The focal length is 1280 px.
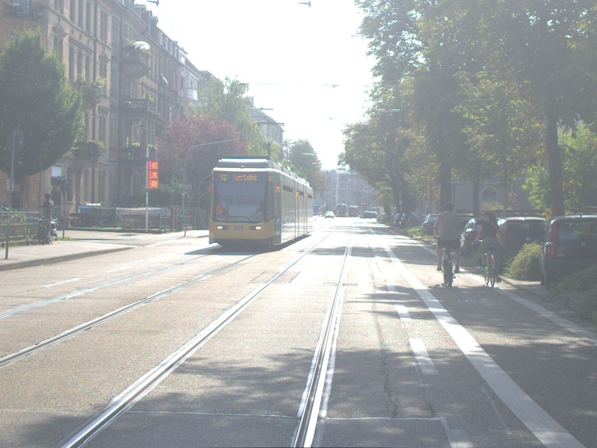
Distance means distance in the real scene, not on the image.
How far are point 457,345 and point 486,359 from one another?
51.2 inches

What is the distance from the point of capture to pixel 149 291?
76.4 ft

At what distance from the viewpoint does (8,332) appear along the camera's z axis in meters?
15.5

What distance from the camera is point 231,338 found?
15.5 m

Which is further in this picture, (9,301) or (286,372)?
(9,301)

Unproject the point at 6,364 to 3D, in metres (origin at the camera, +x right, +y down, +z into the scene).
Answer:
(-2.85, 1.36, 12.46)

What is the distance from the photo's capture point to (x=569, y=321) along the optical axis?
19138mm

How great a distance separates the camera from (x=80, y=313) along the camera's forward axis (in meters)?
18.3

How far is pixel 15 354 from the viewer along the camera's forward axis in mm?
13190

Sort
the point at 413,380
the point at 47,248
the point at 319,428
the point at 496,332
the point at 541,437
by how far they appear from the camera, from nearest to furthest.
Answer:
1. the point at 541,437
2. the point at 319,428
3. the point at 413,380
4. the point at 496,332
5. the point at 47,248

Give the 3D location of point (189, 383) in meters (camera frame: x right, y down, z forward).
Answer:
(-0.97, 1.40, 11.35)

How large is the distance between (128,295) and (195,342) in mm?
7549

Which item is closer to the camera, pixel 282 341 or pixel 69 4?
pixel 282 341

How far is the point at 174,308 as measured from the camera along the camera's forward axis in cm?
1956

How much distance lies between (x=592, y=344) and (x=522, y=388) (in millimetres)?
4666

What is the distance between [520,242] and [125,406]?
80.2 feet

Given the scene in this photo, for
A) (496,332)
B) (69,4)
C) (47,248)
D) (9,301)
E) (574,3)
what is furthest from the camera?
(69,4)

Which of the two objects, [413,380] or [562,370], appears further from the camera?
[562,370]

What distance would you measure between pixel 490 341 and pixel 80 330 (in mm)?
5033

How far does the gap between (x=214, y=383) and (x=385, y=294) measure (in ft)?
40.6

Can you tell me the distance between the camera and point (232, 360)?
13.1 meters

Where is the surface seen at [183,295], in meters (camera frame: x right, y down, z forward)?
(-2.02, 1.25, 22.56)

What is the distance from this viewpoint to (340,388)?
11191 millimetres
